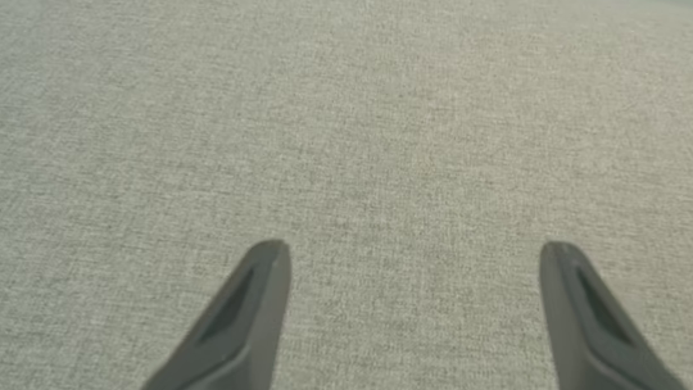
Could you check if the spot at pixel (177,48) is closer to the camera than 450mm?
yes
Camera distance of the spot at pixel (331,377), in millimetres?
That's 173mm.
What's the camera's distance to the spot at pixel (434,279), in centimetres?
Close to 19.8cm.
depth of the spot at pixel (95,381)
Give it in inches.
Maybe 6.7in.
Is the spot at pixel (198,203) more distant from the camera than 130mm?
yes
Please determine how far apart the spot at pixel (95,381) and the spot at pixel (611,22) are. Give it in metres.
0.337m
